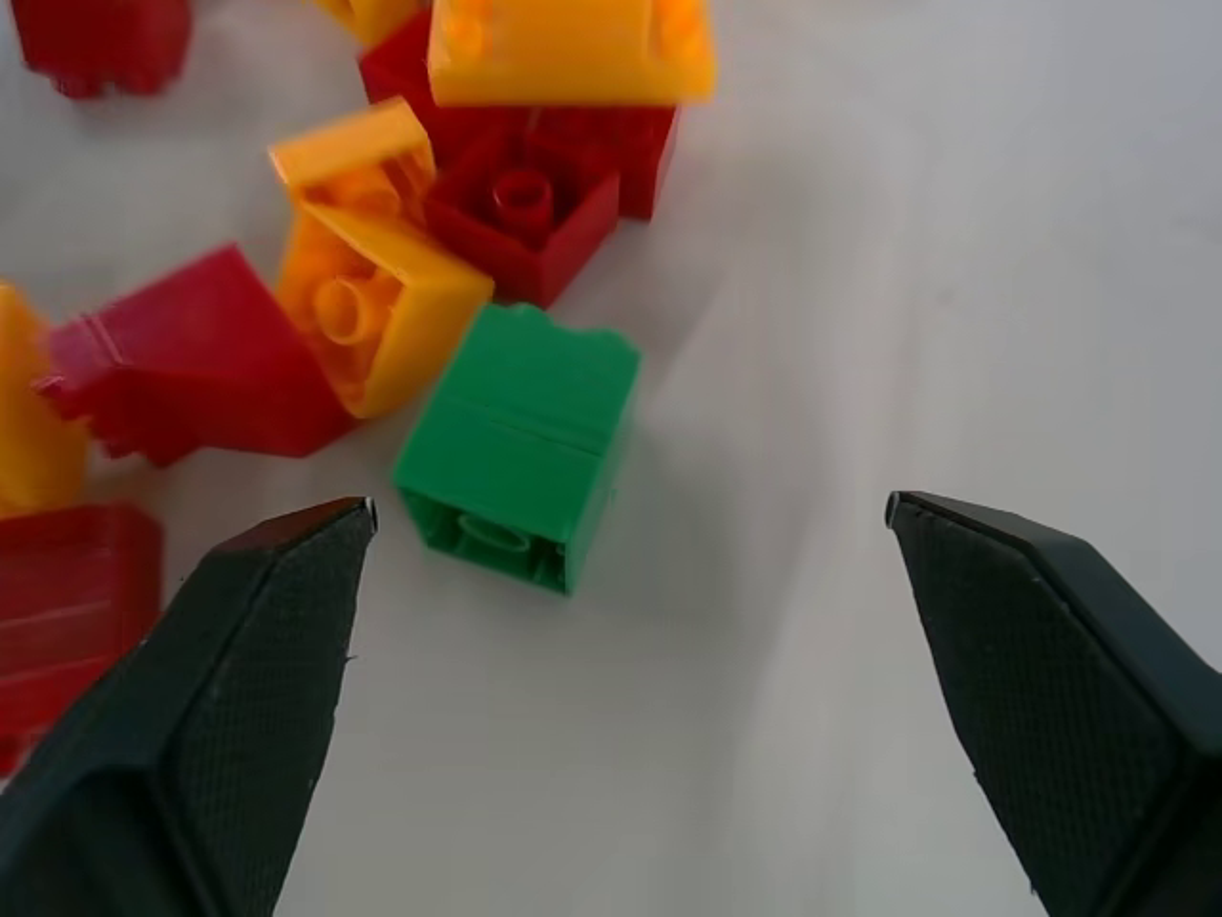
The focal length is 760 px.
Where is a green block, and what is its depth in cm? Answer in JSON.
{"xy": [506, 467], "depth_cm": 12.7}
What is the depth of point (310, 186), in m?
0.151
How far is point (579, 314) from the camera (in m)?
0.175
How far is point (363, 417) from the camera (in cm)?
15.5
